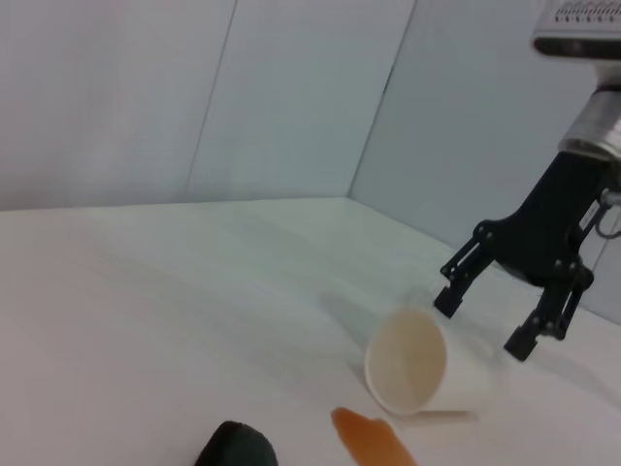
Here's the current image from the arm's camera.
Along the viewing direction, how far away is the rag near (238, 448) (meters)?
Somewhere near 0.256 meters.

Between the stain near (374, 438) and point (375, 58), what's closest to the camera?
That would be the stain near (374, 438).

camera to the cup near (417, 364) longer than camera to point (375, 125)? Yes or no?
no

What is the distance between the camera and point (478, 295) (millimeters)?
Approximately 737 millimeters.

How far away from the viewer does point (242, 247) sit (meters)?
That's 0.596 meters.

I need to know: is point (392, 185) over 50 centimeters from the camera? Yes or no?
yes

